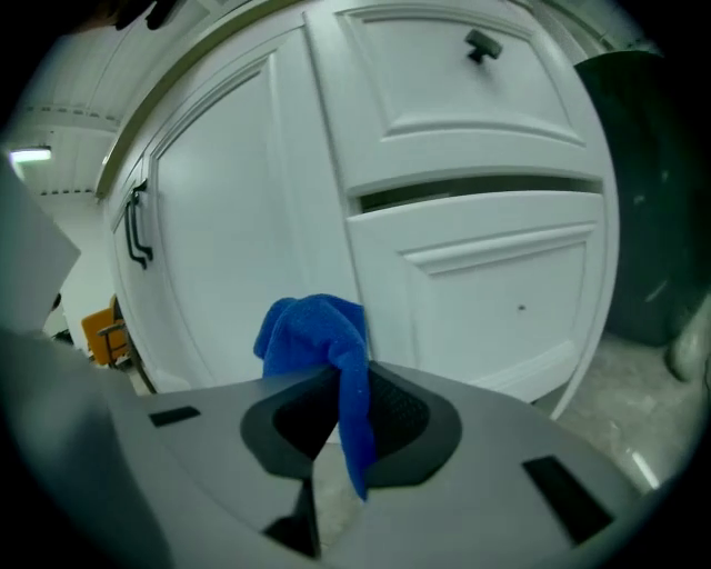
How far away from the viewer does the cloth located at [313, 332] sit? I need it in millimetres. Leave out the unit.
101
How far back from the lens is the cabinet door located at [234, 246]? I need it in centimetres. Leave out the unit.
12.8
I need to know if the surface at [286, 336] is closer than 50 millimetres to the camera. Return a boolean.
false
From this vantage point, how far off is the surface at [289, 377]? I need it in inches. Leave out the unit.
2.9
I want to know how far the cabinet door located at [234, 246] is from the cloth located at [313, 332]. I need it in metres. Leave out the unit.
0.107
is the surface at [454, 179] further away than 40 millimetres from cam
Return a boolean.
true
